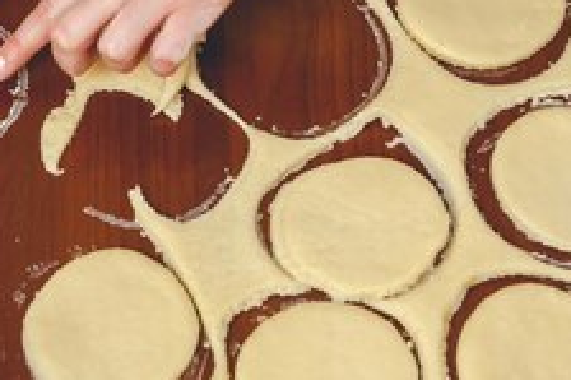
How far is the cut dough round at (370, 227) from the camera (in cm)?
133.3
